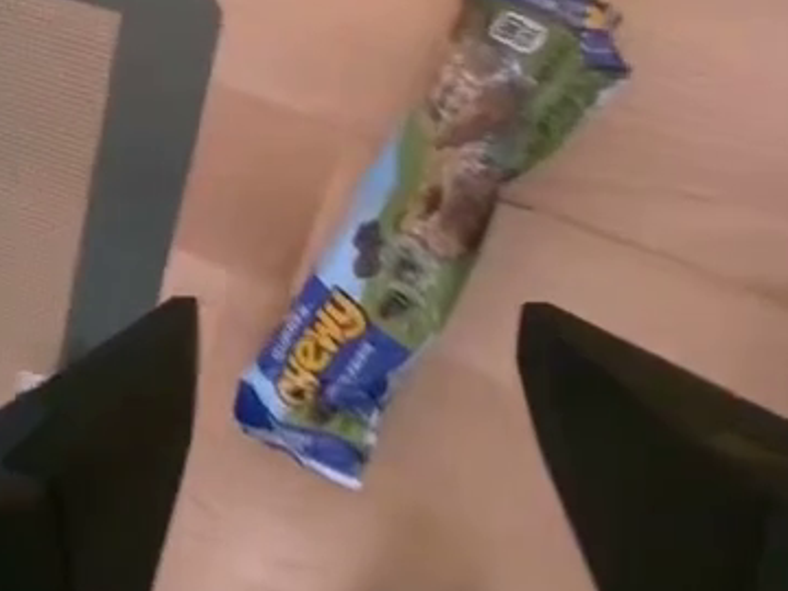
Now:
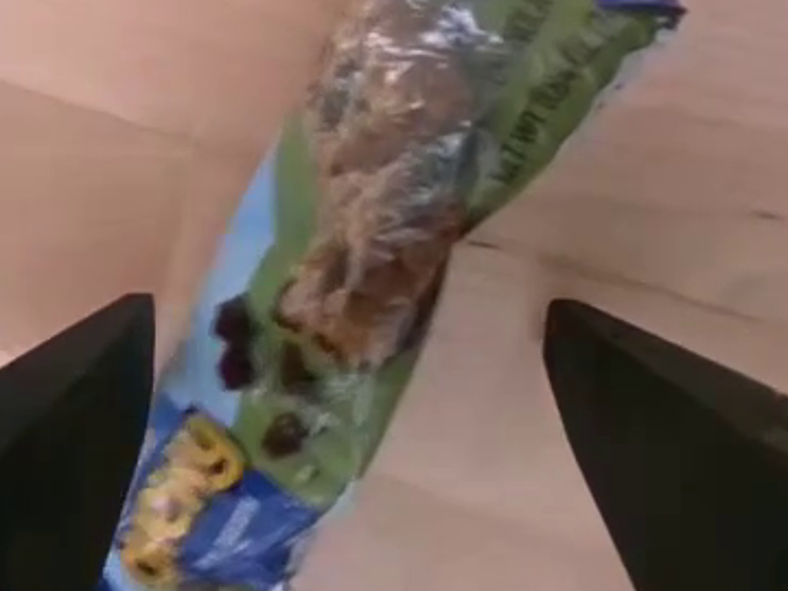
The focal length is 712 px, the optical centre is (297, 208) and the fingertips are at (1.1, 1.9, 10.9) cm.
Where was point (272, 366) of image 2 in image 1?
[388, 262]
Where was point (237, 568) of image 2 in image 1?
[352, 395]
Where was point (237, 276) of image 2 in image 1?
[371, 208]
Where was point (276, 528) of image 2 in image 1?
[382, 364]
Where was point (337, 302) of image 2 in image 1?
[434, 221]
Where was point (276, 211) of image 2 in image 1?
[399, 166]
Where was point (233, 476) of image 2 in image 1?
[358, 330]
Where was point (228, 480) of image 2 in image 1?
[355, 332]
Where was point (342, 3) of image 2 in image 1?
[446, 54]
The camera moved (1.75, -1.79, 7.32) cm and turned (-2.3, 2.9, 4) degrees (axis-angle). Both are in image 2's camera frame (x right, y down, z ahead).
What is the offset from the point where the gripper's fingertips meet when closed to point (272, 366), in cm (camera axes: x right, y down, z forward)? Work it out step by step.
In image 1: (388, 262)
Lens distortion: small
Corrected for the turn = (388, 262) rotated by (2.3, -2.9, -4) degrees = (354, 228)
Disparity in y = 228 − 366 = -138 px
Pixels from centre = 228 − 208 = 20 px
Depth = (focal length × move down − pixels from centre × move ahead) / disparity = (712 × (-1.79) − 20 × 7.32) / (-138) = (-1274.48 − 146.4) / (-138) = -1420.88 / (-138) = 10.3 cm
Right of the camera = (x − centre x) × depth / focal length = (272 − 297) × 10.3 / 712 = -0.4 cm
Down from the camera = (y − centre y) × depth / focal length = (366 − 208) × 10.3 / 712 = 2.3 cm
Offset = (right, down, depth) − fingertips = (-0.4, 2.3, 10.3) − (1.1, 1.9, 10.9) = (-1.5, 0.4, -0.6) cm
Between the fingers? yes
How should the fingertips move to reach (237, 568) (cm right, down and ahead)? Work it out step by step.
In image 1: (352, 395)
Lens distortion: small
Corrected for the turn = (352, 395) rotated by (2.3, -2.9, -4) degrees = (327, 361)
Disparity in y = 361 − 568 = -207 px
Pixels from centre = 361 − 208 = 153 px
Depth = (focal length × move down − pixels from centre × move ahead) / disparity = (712 × (-1.79) − 153 × 7.32) / (-207) = (-1274.48 − 1119.96) / (-207) = -2394.44 / (-207) = 11.6 cm
Right of the camera = (x − centre x) × depth / focal length = (237 − 297) × 11.6 / 712 = -1.0 cm
Down from the camera = (y − centre y) × depth / focal length = (568 − 208) × 11.6 / 712 = 5.9 cm
Offset = (right, down, depth) − fingertips = (-1.0, 5.9, 11.6) − (1.1, 1.9, 10.9) = (-2.1, 4.0, 0.7) cm
Between the fingers? no
